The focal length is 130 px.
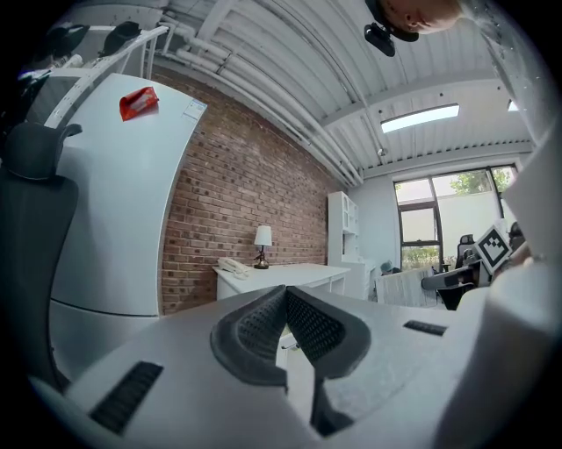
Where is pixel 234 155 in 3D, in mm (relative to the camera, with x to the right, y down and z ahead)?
(-450, -645, 1135)

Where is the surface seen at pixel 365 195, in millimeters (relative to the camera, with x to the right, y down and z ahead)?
(1980, -680, 2821)

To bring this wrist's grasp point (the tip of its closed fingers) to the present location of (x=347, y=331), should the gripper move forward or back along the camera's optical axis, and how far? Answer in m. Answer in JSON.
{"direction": "back", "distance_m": 0.067}

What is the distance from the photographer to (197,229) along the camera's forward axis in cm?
88.9

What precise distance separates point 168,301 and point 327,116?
110.44 inches

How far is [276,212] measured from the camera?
144.5 centimetres

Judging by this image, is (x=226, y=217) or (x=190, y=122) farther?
(x=226, y=217)

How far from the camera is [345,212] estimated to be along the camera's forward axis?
6.817 feet

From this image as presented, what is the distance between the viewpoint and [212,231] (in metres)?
0.967

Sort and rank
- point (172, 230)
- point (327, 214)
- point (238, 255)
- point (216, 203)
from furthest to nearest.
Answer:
1. point (327, 214)
2. point (238, 255)
3. point (216, 203)
4. point (172, 230)

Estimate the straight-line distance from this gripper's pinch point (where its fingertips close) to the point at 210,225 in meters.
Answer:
1.028

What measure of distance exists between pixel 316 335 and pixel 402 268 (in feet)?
12.034

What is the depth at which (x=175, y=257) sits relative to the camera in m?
0.764

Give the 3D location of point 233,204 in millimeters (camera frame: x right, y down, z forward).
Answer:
(-429, -164, 1107)

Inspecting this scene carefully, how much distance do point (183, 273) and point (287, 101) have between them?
189.4 centimetres

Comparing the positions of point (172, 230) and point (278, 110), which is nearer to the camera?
point (172, 230)

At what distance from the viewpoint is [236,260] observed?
1090 millimetres

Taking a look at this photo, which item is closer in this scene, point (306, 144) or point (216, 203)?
point (216, 203)

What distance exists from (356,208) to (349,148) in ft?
4.049

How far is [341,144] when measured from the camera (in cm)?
217.3

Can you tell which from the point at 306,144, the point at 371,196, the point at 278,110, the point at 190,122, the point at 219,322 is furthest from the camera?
the point at 371,196

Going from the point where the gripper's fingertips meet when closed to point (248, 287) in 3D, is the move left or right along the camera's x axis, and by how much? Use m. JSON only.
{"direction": "left", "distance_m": 0.170}

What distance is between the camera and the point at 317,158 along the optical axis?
86.08 inches

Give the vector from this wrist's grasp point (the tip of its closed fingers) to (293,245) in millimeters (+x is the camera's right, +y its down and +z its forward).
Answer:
(130, 212, 1495)

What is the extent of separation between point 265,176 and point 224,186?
489 millimetres

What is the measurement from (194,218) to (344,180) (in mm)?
3082

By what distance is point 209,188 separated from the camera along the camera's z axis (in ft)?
3.180
